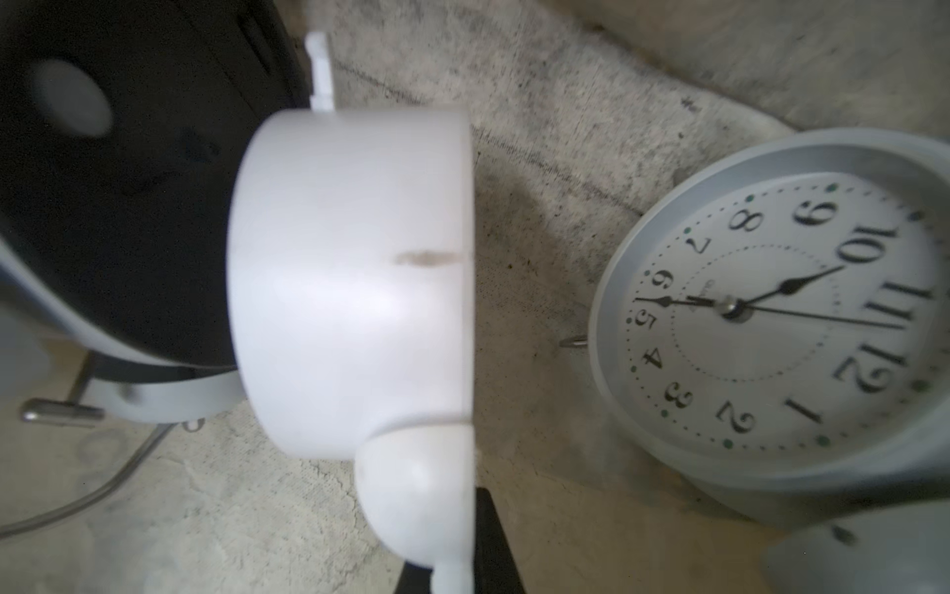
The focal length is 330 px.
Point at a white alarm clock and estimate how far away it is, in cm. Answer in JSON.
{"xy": [770, 328], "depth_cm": 9.7}
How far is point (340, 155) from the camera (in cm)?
6.3
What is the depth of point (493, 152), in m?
0.155
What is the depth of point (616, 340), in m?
0.140
